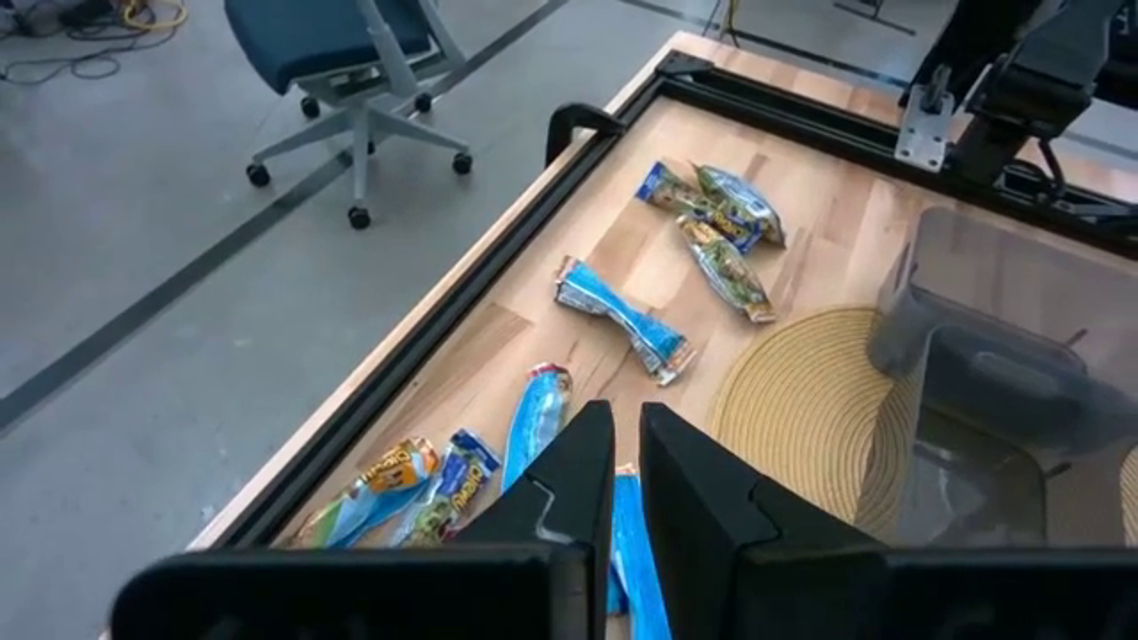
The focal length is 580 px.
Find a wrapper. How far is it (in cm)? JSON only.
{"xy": [665, 352], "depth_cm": 44.9}
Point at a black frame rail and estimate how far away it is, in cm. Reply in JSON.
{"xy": [689, 80], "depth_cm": 70.9}
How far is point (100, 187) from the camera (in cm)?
173.5
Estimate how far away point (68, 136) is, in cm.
186.8
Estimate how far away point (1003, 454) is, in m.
0.434
